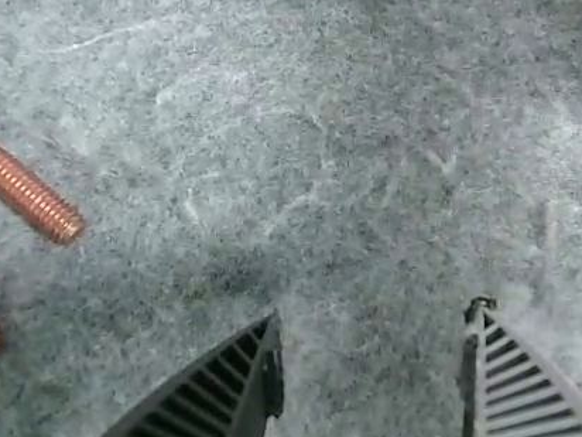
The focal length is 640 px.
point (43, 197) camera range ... 16.2 centimeters
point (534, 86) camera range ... 20.7 centimeters
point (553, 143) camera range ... 20.2 centimeters
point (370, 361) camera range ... 17.0 centimeters
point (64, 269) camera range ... 16.4 centimeters
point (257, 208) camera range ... 17.7 centimeters
